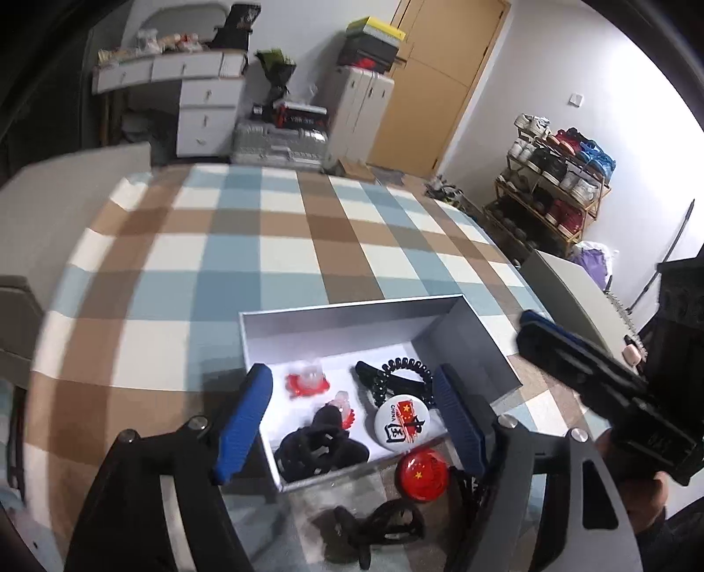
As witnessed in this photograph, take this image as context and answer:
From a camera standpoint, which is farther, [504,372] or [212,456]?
[504,372]

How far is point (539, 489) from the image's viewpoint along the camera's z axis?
0.166 m

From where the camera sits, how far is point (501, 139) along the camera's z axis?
1.608m

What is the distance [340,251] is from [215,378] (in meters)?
0.209

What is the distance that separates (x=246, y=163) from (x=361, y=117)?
2.295ft

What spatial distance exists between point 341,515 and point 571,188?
5.234 feet

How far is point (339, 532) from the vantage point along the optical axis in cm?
12.2

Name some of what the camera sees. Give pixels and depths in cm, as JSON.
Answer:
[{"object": "table", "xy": [281, 247], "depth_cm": 29.8}, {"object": "box", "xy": [466, 326], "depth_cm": 22.0}]

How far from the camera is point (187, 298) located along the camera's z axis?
0.210 meters

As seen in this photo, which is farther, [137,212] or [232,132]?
[232,132]

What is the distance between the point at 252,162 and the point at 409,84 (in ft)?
4.684

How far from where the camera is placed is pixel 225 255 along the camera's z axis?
0.859ft

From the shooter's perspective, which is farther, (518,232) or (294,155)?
(518,232)

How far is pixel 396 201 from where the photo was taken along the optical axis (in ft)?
1.638

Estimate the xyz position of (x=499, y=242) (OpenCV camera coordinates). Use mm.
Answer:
(927, -365, 1509)

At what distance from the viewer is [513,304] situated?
375 millimetres

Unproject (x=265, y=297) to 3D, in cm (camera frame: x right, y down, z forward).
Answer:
(-8.0, -0.2, 24.1)

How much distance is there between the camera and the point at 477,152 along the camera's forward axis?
1.856 metres
